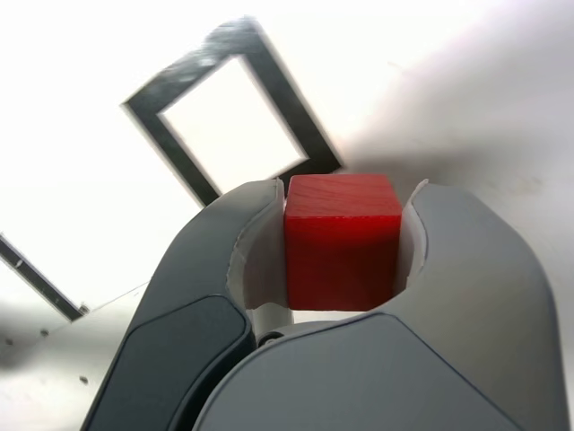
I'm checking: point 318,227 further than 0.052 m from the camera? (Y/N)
Y
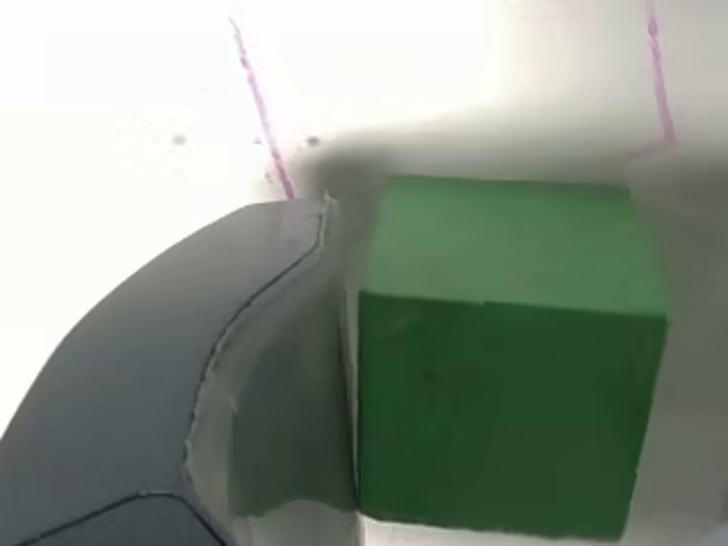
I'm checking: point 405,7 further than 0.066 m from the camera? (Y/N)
Y
